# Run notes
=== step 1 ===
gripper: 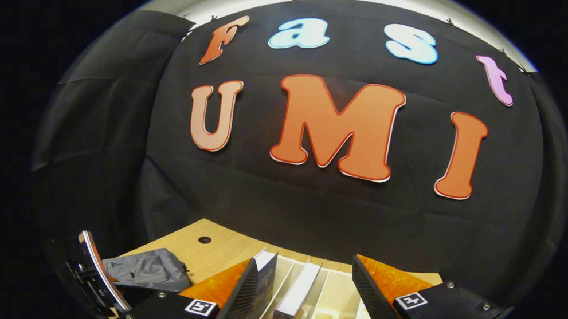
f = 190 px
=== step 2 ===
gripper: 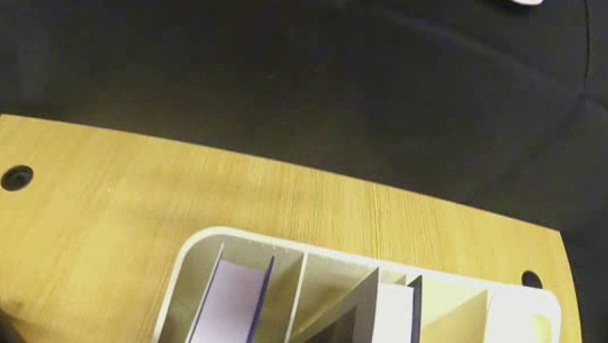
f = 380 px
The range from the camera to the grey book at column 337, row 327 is 21.4 cm.
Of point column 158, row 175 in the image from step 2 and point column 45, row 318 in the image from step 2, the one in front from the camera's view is point column 45, row 318 in the image from step 2.
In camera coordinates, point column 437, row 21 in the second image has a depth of 31.8 cm.
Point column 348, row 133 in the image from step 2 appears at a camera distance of 48.3 cm.
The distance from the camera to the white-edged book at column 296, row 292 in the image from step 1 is 18.8 cm.
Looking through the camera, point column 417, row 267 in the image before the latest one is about 41.3 cm away.
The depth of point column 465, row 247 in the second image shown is 53.5 cm.
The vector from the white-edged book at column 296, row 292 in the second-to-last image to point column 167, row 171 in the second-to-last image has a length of 92.9 cm.
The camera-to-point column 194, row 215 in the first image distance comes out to 81.2 cm.
